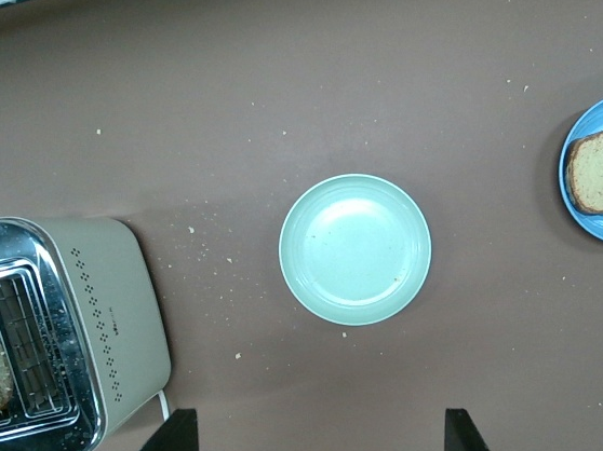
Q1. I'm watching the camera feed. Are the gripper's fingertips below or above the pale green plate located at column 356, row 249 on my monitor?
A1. The gripper's fingertips appear below the pale green plate located at column 356, row 249 in the picture.

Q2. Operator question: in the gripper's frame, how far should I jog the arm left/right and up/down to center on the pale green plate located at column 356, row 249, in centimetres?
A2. It's 1.9 cm right and 4.0 cm up.

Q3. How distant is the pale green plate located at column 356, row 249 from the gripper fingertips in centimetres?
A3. 40.2 cm away.

